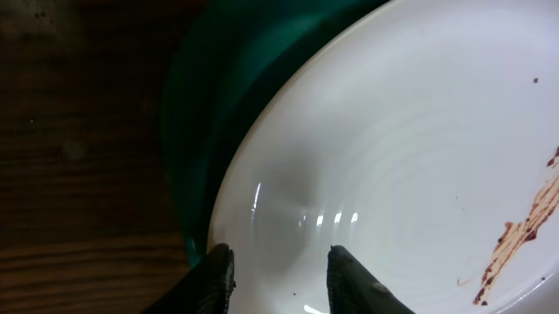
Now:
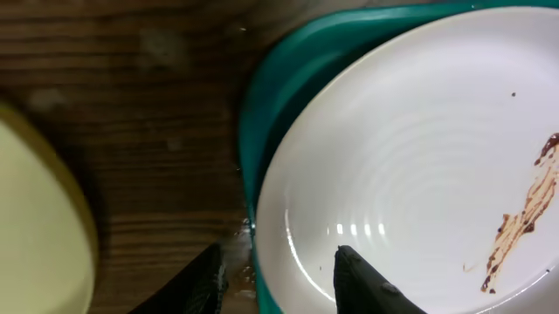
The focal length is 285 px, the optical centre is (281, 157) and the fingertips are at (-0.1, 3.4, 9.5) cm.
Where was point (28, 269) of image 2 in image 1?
out of view
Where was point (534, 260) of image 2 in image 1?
[531, 269]
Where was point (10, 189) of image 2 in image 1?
out of view
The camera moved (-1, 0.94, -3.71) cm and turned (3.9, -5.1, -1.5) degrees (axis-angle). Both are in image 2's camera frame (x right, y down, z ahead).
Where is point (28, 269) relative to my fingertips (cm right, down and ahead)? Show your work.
Match in image 1: out of view, so can't triangulate
Estimated depth ≈ 15.8 cm
Right of the camera ≈ -14.2 cm
Down from the camera ≈ 6.3 cm
Offset = (right, down, depth) - fingertips = (-14.2, 6.3, 15.8) - (-0.1, 3.4, 9.5) = (-14.1, 2.9, 6.3) cm
Would closing now pinch that exact spot? no
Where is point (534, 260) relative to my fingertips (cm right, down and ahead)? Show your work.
Match in image 1: (531, 269)
Lens distortion: small
With the camera's turn undone = (531, 269) rotated by (-3.9, 5.1, 1.5) degrees = (586, 311)
Shift in x = 586 - 534 = 52 px
Pixels from centre = 586 - 281 = 305 px
Depth = (focal length · move right - pixels from centre · move ahead) / shift = (285 · (-1) - 305 · (-3.71)) / 52 = (-285 - (-1131.55)) / 52 = 846.55 / 52 = 16.3 cm
Right of the camera ≈ 14.7 cm
Down from the camera ≈ 5.9 cm
Offset = (right, down, depth) - fingertips = (14.7, 5.9, 16.3) - (-0.1, 3.4, 9.5) = (14.8, 2.5, 6.8) cm
Would closing now pinch that exact spot? no
